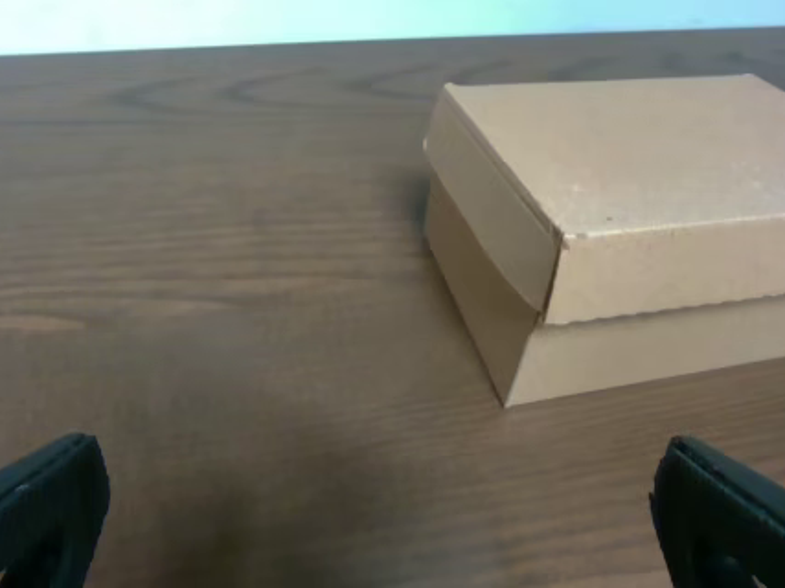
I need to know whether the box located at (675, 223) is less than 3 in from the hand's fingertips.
no

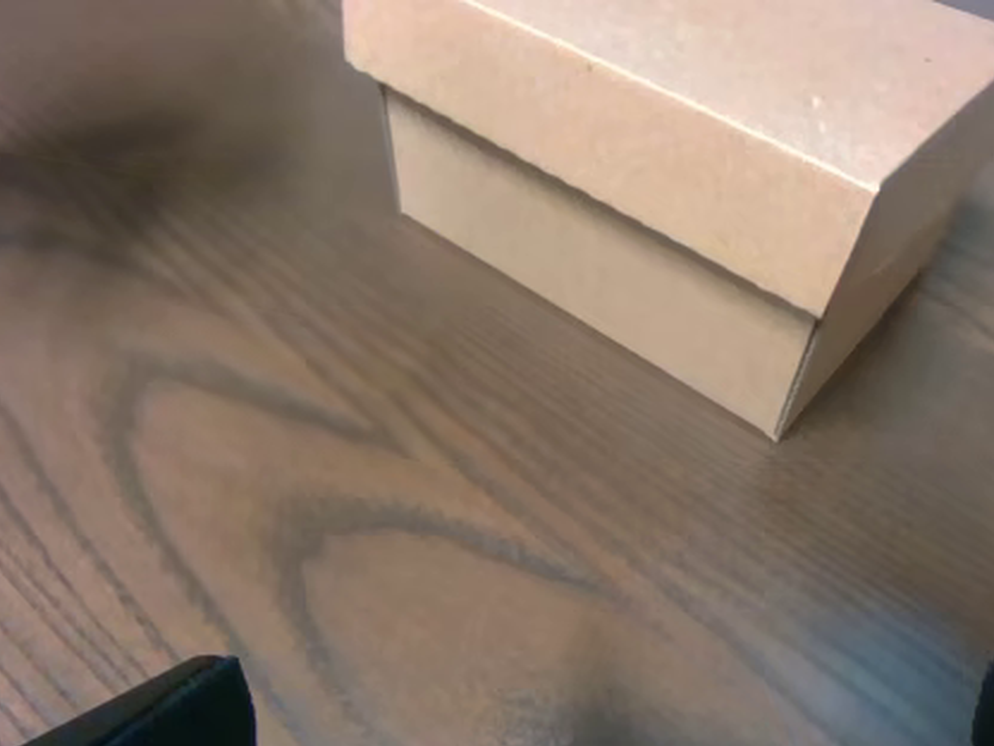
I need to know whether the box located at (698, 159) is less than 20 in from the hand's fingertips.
yes

